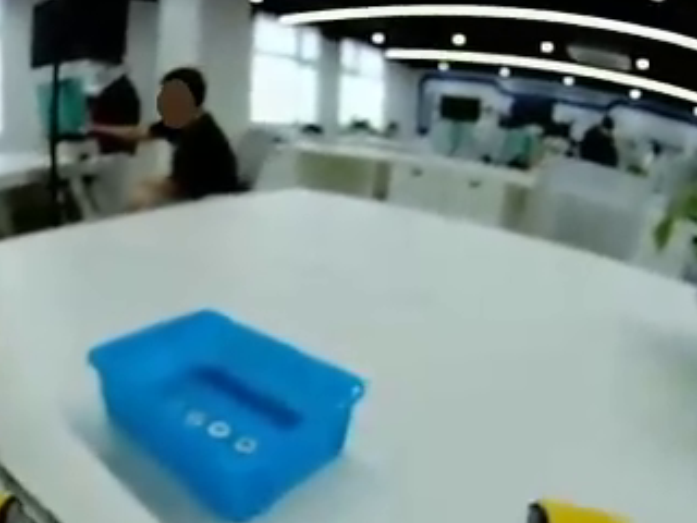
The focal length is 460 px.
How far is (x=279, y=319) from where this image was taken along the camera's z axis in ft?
1.663

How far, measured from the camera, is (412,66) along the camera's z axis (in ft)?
16.795

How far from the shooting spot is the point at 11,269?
1.809ft

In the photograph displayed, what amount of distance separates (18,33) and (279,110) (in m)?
2.913

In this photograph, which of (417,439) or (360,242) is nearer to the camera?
(417,439)

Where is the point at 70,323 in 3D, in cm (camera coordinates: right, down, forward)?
(-29.5, 6.6, 42.7)

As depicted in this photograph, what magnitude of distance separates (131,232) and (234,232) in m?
0.195

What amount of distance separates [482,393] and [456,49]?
5393mm

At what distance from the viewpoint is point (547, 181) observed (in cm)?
153.6

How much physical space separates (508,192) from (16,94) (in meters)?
3.714

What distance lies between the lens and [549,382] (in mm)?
426

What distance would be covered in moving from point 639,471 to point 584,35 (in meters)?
5.519

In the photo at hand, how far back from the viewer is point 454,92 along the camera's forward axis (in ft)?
17.009

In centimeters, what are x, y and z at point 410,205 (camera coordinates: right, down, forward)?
(39.8, -34.9, 289.7)

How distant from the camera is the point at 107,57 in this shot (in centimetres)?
159.0

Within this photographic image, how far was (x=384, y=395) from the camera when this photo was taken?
0.383 m

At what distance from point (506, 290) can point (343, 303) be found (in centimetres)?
27.6

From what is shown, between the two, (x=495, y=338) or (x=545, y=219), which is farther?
(x=545, y=219)

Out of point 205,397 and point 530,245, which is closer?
point 205,397

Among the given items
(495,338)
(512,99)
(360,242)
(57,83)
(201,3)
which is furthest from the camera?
(512,99)

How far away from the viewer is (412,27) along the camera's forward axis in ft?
16.151

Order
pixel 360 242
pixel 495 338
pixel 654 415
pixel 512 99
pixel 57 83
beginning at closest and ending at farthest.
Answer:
pixel 654 415 → pixel 495 338 → pixel 360 242 → pixel 57 83 → pixel 512 99

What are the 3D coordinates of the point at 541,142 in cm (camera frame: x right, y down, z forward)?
(222.8, -133.6, 482.1)
